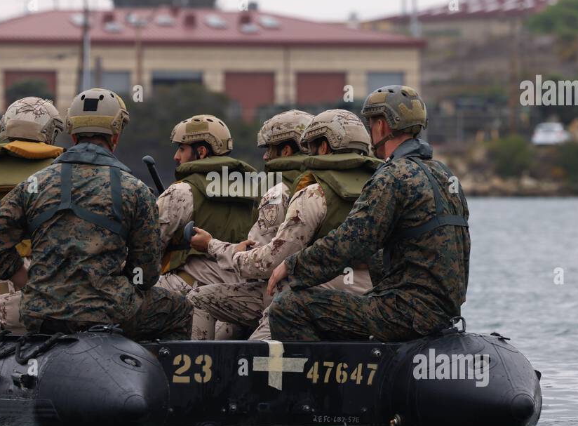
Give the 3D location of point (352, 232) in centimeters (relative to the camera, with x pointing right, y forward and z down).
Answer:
(42, 1133, 13)

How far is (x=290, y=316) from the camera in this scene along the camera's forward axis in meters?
11.8

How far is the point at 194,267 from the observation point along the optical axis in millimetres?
12969

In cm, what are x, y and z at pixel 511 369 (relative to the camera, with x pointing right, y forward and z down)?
(151, 1164, 106)

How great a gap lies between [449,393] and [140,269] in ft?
7.39

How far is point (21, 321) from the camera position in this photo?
38.6 feet

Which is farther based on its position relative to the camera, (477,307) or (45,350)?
(477,307)

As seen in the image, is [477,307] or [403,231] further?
[477,307]

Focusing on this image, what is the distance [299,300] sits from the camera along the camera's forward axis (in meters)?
11.8

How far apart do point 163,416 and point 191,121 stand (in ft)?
8.57

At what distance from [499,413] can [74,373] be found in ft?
9.43

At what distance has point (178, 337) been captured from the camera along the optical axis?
479 inches

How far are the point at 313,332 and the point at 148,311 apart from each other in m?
1.15

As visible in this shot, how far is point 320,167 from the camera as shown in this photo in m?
12.0

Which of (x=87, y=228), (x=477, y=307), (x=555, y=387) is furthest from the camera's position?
(x=477, y=307)

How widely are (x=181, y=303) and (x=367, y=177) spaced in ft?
5.22

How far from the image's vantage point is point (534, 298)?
29.5 m

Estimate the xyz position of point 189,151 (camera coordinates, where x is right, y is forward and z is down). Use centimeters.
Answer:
(-75, 1281, -46)

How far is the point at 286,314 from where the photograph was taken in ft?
38.8

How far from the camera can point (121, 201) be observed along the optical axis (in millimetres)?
11249

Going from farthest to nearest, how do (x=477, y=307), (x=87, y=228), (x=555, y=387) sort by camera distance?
1. (x=477, y=307)
2. (x=555, y=387)
3. (x=87, y=228)

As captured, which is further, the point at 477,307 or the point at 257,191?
the point at 477,307

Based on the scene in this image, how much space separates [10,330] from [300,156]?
95.9 inches
